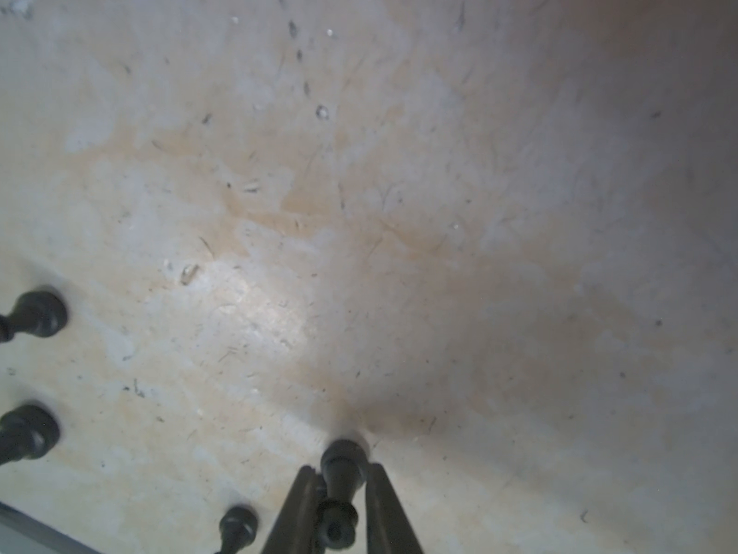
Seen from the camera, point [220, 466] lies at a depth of 4.5 inches.
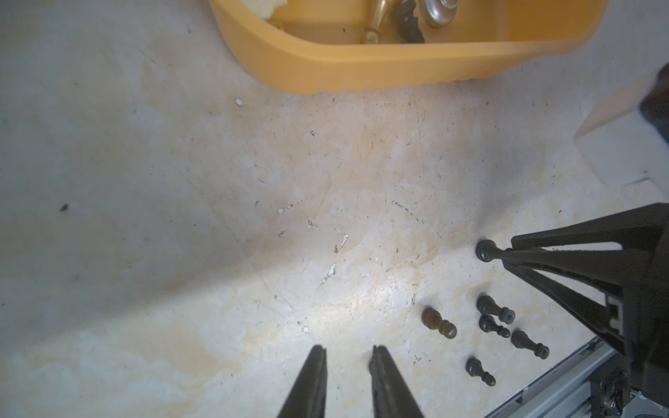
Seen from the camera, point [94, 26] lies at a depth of 4.4 inches.
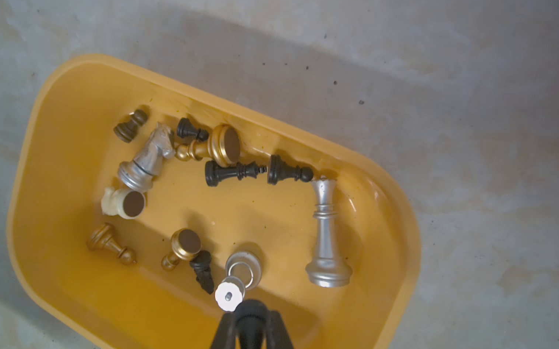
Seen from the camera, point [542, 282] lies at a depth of 7.3 inches.
